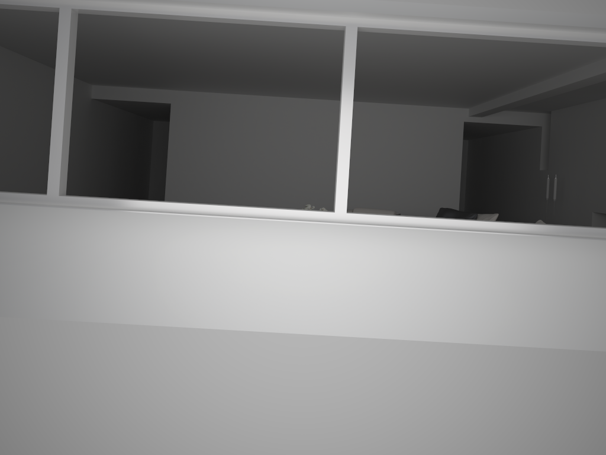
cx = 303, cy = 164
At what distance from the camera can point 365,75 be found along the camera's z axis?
6.81 meters

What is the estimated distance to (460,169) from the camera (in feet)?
30.4

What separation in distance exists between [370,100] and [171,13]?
583cm

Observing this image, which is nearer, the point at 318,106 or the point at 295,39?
the point at 295,39

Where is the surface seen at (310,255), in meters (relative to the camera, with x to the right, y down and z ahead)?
(0.06, 0.67, 3.85)

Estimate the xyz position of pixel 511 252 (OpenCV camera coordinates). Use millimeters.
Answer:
(1548, 646, 3867)

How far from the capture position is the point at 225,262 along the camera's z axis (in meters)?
3.84

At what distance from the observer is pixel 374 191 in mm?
9230

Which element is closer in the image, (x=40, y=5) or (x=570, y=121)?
(x=40, y=5)

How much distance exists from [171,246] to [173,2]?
1719mm

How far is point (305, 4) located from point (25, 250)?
2742 mm

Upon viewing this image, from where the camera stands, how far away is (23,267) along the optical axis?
3.82 m

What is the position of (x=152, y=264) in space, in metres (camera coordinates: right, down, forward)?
(-1.10, 0.73, 3.83)

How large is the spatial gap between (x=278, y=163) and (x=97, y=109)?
3.47 metres

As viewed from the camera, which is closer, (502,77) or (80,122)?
(502,77)

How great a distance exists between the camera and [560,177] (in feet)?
28.0

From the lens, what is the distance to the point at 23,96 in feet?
22.8

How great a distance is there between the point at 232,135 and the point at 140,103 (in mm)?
1880

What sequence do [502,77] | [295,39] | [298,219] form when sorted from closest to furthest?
[298,219] < [295,39] < [502,77]

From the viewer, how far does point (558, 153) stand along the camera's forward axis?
8.66m

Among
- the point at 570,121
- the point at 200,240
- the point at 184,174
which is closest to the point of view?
the point at 200,240

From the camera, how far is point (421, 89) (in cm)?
762

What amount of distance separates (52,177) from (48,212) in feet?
1.47
